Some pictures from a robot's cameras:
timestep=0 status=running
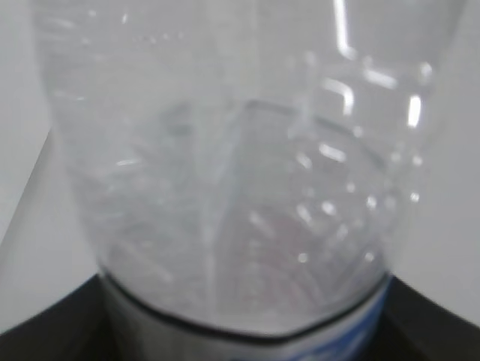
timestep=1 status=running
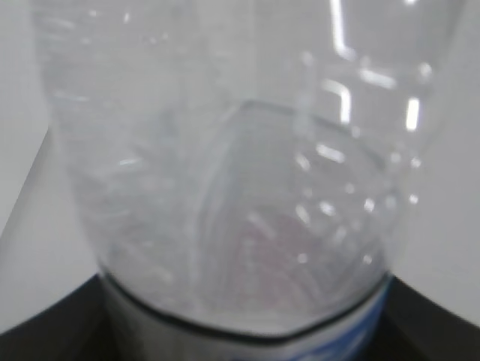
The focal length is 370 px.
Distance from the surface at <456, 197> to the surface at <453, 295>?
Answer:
51 millimeters
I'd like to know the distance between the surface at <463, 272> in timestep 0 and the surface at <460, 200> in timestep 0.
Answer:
38 millimeters
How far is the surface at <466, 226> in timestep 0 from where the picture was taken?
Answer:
186 millimeters
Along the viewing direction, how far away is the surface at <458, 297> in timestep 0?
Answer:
172 millimeters
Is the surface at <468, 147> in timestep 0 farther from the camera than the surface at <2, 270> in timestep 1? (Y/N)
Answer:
Y
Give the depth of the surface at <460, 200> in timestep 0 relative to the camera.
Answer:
194 millimeters
